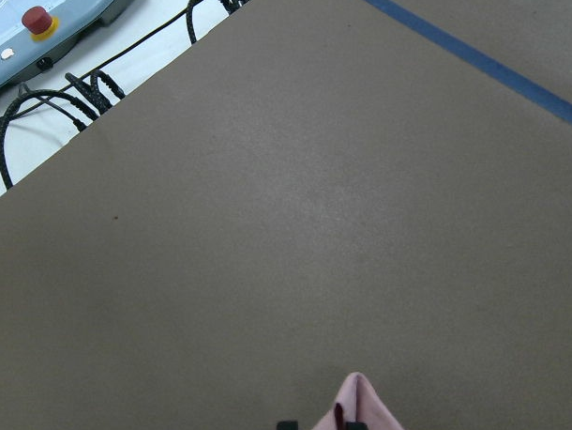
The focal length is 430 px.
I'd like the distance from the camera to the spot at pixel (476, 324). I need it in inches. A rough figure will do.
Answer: About 7in from the camera.
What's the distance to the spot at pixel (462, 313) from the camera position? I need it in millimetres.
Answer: Its depth is about 190mm.
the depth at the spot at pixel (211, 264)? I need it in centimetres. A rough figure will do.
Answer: It's 23cm away.
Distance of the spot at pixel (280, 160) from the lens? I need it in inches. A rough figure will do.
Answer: About 10in.
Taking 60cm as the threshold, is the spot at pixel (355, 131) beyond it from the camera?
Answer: no
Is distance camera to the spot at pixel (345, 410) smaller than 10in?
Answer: yes
